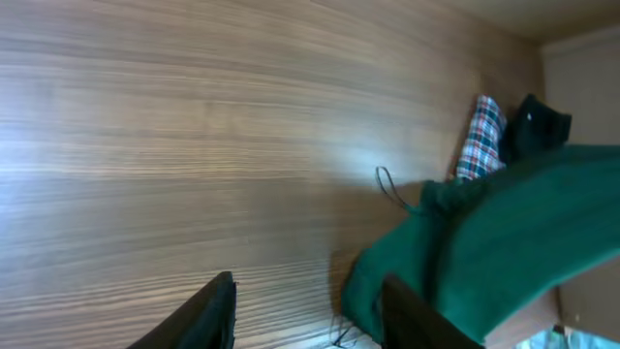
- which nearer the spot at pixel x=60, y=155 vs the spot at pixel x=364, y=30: The spot at pixel x=60, y=155
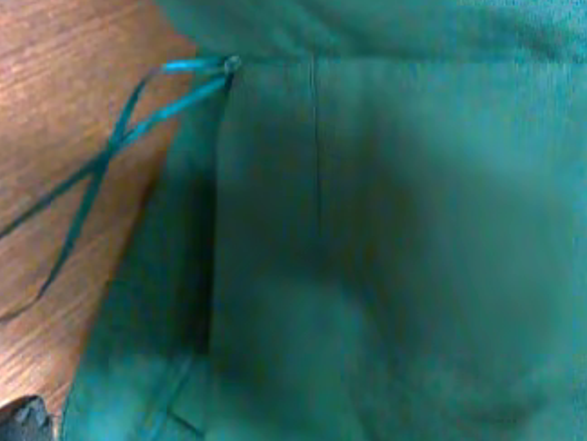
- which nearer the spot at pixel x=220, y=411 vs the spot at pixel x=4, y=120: The spot at pixel x=4, y=120
